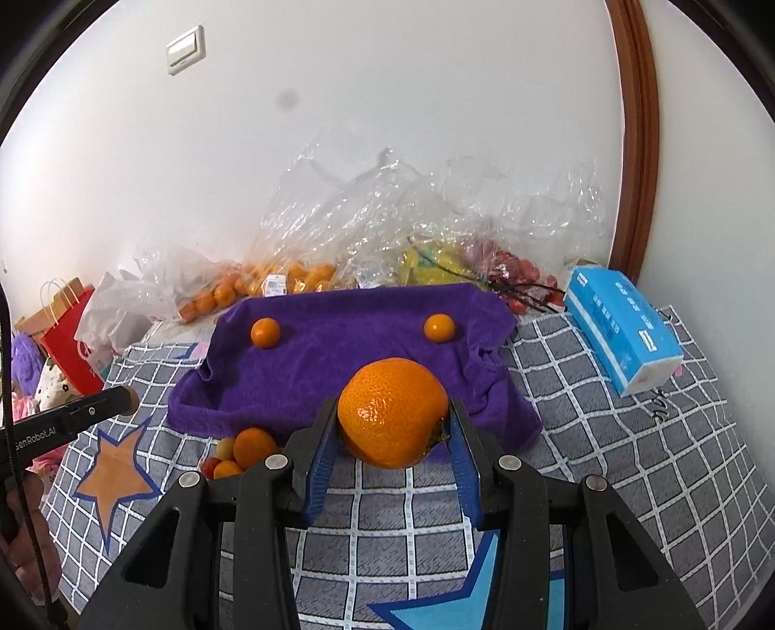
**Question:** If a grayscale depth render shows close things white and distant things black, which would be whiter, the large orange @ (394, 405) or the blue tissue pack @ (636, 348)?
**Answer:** The large orange.

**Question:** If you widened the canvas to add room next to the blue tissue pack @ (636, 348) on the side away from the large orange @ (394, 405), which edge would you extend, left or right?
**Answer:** Right.

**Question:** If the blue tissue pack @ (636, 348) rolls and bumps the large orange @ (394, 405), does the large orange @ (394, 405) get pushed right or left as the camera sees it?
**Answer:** Left.

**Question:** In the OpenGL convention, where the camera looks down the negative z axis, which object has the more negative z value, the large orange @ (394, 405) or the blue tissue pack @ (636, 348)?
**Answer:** The blue tissue pack.

